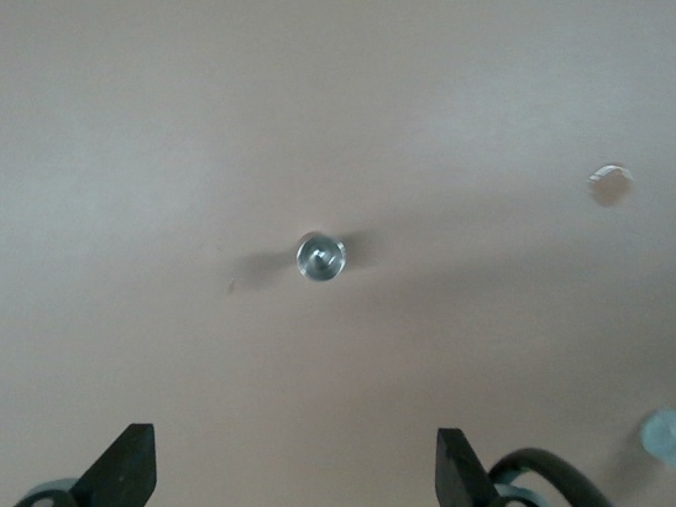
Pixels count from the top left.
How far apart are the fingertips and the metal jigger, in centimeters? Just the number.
35.5
